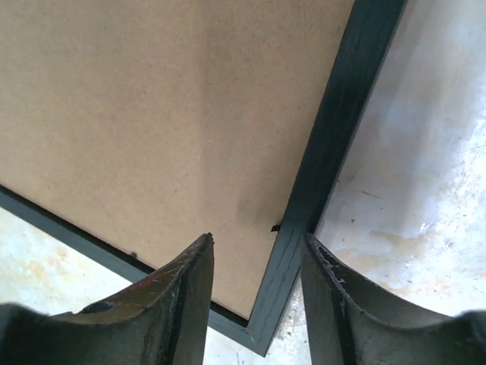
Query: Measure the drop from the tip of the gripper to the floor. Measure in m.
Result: The drop is 0.021 meters.
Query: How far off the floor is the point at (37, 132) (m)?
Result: Its height is 0.000 meters.
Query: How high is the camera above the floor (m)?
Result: It's 0.140 meters up.
